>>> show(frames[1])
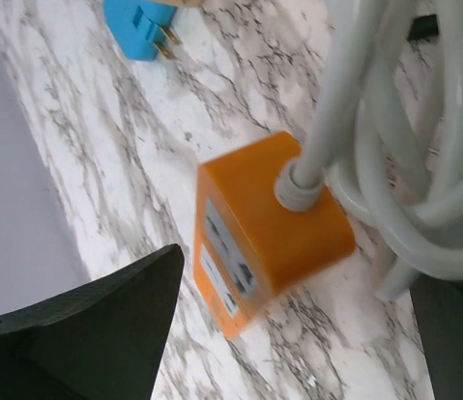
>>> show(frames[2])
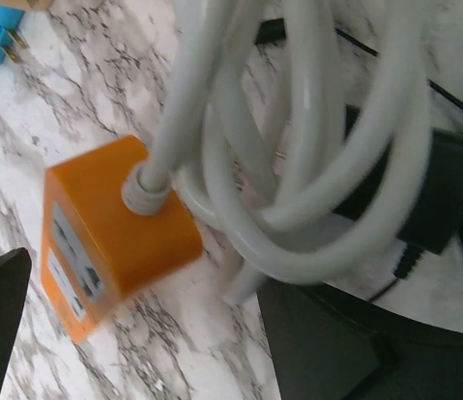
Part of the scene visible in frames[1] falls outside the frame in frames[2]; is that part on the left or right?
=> left
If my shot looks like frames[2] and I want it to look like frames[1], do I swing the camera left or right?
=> left
